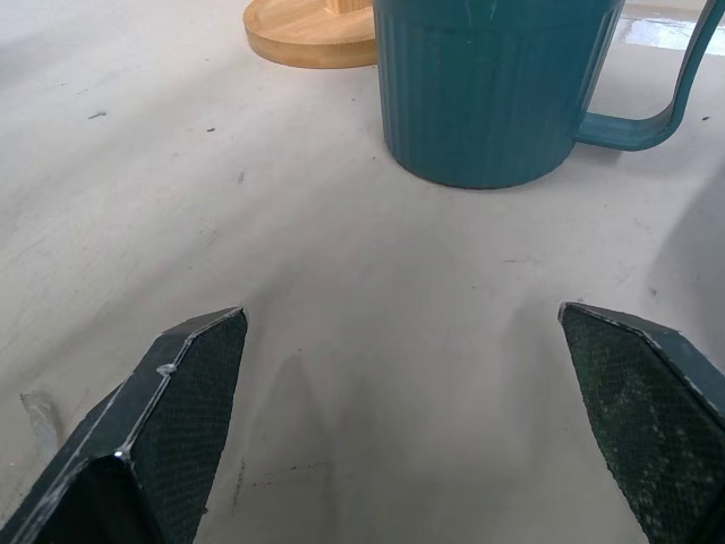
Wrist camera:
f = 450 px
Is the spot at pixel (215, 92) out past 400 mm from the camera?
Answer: No
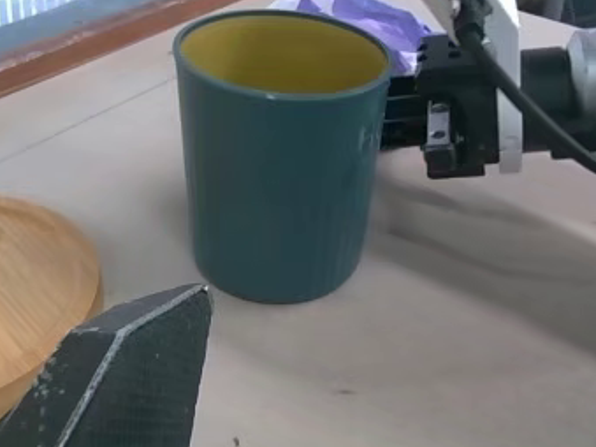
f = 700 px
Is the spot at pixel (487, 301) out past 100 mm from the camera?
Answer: Yes
